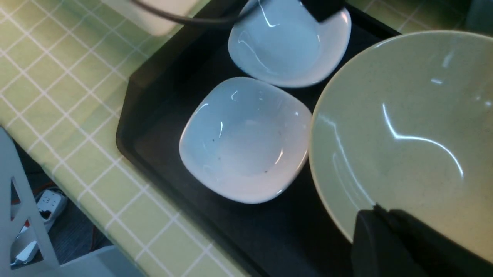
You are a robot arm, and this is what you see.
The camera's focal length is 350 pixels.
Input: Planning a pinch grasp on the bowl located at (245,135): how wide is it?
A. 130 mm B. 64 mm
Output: A. 130 mm
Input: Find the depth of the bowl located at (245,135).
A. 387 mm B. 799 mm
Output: A. 387 mm
